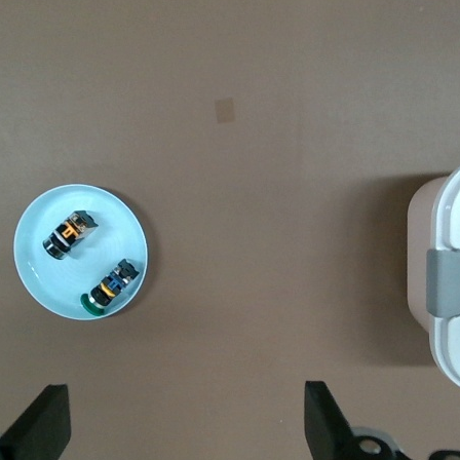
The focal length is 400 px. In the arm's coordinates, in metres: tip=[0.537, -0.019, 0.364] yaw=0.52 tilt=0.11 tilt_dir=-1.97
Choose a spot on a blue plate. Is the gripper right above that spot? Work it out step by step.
Blue plate: pixel (54, 281)
Going straight down, the gripper lands at: (231, 243)
Offset right in the image ~ -0.248 m
Offset up in the image ~ -0.054 m
Image right, in the arm's axes = (cos(yaw), sin(yaw)) = (cos(0.52), sin(0.52)) = (0.868, 0.497)
Image up, in the arm's axes = (-sin(yaw), cos(yaw)) = (-0.497, 0.868)
Move = offset right * image right + offset up * image up = -0.248 * (0.868, 0.497) + (-0.054) * (-0.497, 0.868) = (-0.188, -0.170) m
New position = tip + move = (0.537, -0.019) + (-0.188, -0.170) = (0.349, -0.189) m
Distance to move = sqrt((-0.188)**2 + (-0.170)**2) = 0.253 m
Lined up (within 0.02 m)? 0.253 >= 0.02, so no
